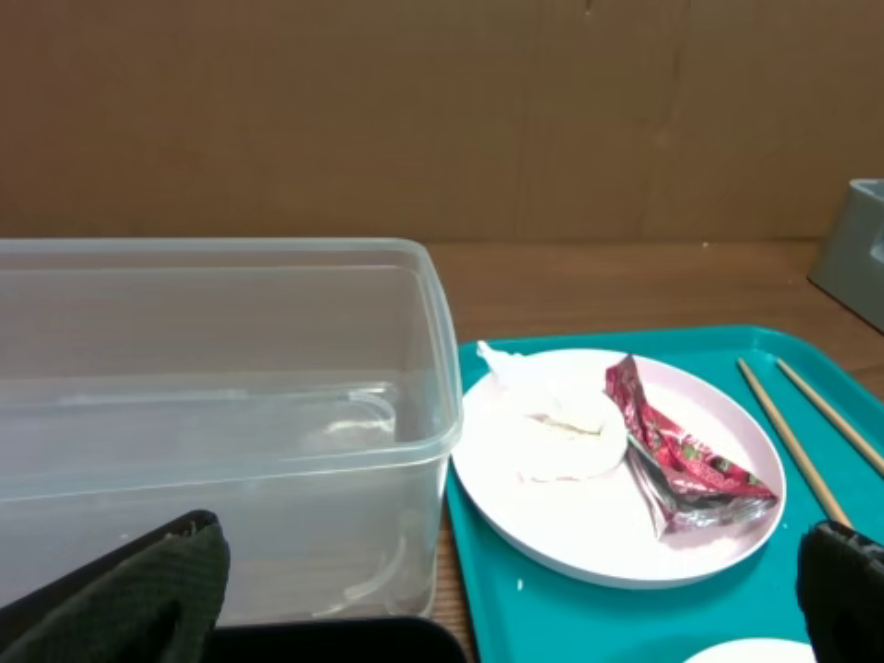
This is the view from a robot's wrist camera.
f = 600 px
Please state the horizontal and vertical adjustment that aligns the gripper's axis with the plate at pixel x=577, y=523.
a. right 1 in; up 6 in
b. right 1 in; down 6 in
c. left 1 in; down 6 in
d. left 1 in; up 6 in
b

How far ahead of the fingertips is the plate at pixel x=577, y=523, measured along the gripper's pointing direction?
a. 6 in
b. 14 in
a

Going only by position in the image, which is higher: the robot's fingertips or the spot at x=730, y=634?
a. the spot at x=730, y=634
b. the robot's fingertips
b

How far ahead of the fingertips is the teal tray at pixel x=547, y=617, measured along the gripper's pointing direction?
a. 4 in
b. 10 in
a

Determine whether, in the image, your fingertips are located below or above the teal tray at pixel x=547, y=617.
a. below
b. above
b

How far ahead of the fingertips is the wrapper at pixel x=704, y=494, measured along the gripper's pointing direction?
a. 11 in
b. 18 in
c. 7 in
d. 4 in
c

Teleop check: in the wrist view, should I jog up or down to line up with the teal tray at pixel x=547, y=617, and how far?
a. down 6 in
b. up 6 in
a

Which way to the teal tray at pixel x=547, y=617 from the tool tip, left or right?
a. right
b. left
a

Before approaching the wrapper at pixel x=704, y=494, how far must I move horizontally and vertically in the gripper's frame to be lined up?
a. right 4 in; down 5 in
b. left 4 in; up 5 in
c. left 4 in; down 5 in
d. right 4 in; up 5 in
a

